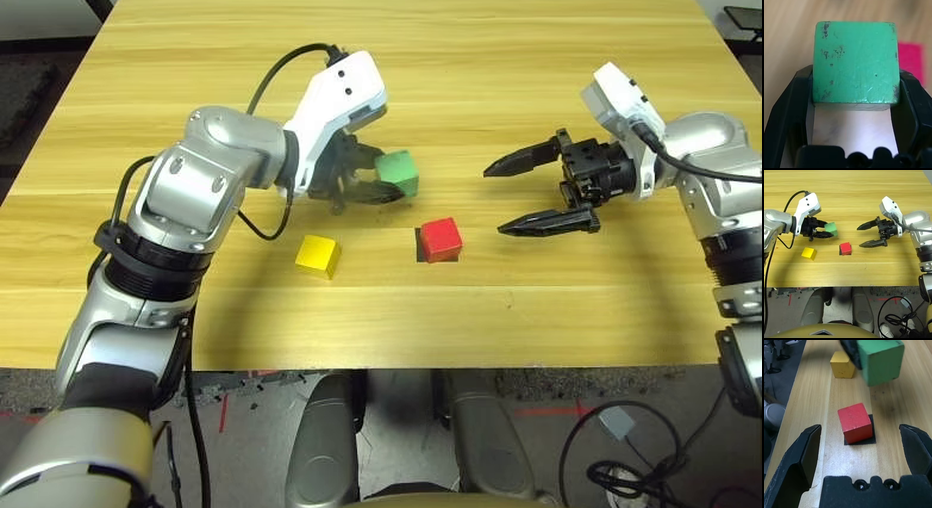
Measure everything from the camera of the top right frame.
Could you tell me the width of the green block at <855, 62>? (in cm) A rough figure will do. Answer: 4
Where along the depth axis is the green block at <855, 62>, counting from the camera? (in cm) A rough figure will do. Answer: 10
